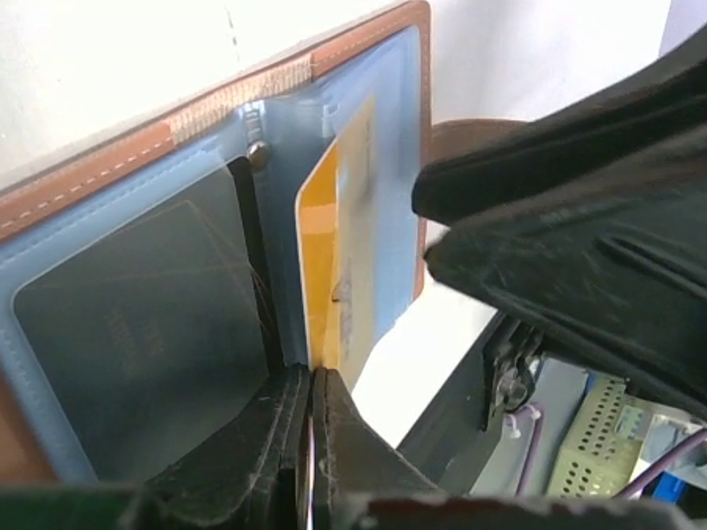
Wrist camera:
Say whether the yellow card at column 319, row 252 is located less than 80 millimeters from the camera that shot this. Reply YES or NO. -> NO
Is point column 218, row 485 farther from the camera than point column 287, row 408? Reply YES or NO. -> NO
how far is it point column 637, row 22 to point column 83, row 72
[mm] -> 444 millimeters
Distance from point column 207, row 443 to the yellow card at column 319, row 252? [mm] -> 60 millimeters
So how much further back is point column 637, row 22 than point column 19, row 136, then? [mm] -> 353 millimeters
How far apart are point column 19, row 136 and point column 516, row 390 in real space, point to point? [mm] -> 380 millimeters
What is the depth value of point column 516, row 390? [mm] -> 417 millimeters
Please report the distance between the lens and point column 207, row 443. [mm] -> 91 millimeters
